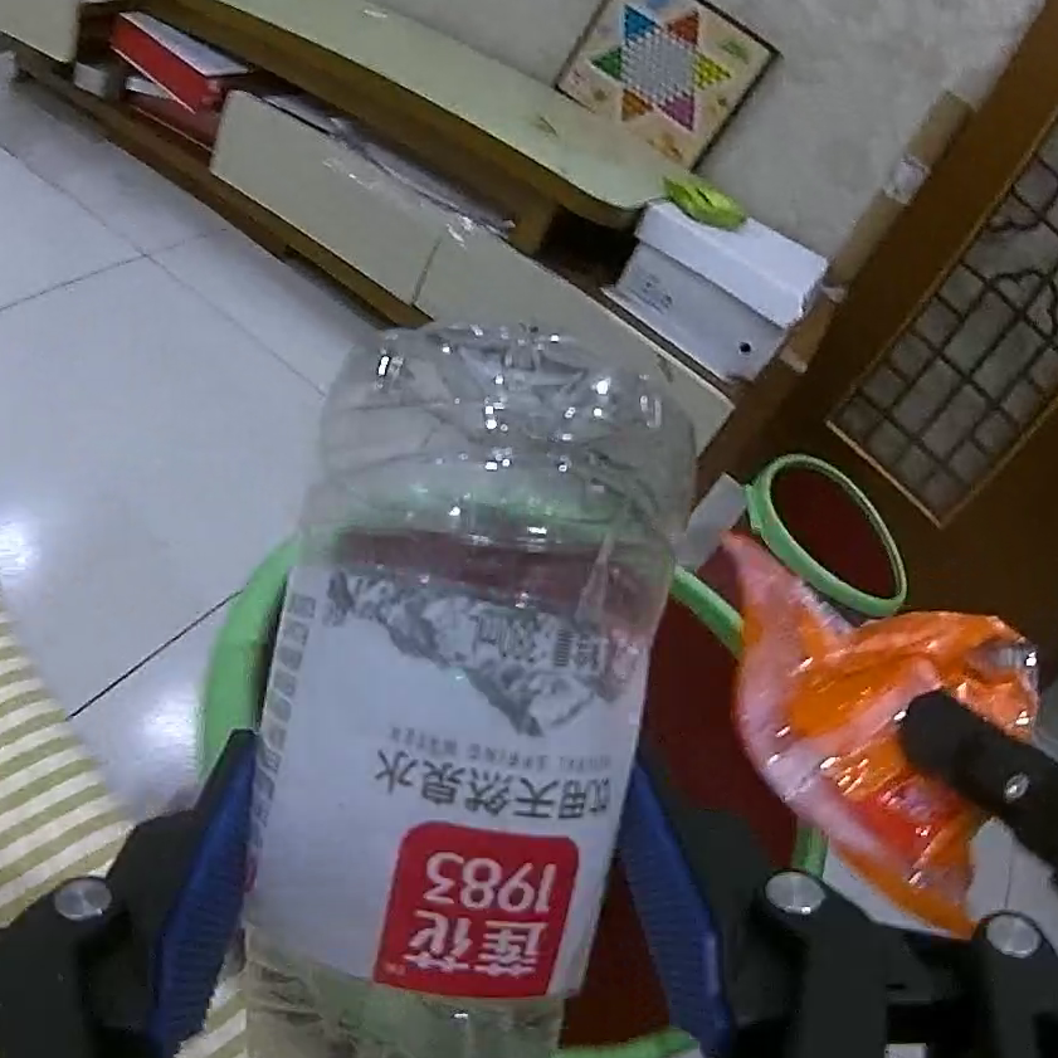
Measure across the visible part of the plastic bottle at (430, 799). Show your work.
Physical size ~ 4.9 cm
Edge pixels: (260, 761), (613, 840)
Size in pixels = sqrt((613 - 260)**2 + (840 - 761)**2) = 362 px
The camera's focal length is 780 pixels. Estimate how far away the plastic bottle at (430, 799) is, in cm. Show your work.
Depth = focal length * physical size / size in pixels = 780 * 4.9 / 362 = 10.6 cm
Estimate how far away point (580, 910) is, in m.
0.094
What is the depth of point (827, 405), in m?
1.159
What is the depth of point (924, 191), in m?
0.901
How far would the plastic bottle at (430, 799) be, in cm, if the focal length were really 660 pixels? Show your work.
Depth = focal length * physical size / size in pixels = 660 * 4.9 / 362 = 8.9 cm
